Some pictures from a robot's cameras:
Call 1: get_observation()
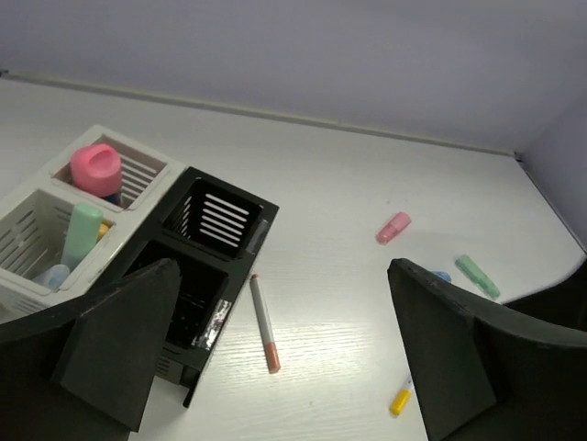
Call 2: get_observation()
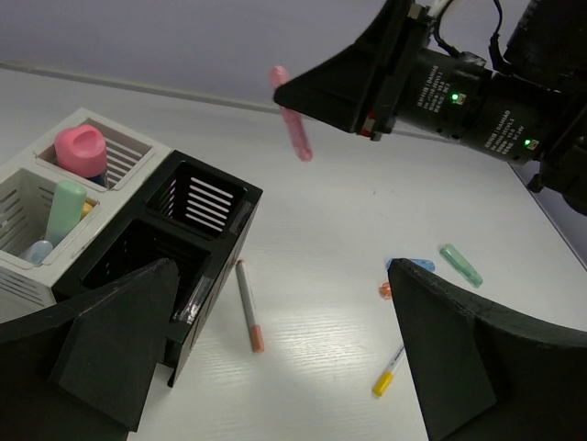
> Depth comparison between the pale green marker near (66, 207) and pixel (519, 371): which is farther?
The pale green marker near (66, 207)
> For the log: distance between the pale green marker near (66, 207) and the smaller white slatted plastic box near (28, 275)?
Around 6.0 cm
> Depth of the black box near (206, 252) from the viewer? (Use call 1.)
Around 32.0 cm
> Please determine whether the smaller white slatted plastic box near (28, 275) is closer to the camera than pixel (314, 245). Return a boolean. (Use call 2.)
True
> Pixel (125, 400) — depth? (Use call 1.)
Around 10.6 cm
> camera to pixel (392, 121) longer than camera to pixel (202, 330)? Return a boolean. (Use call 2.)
False
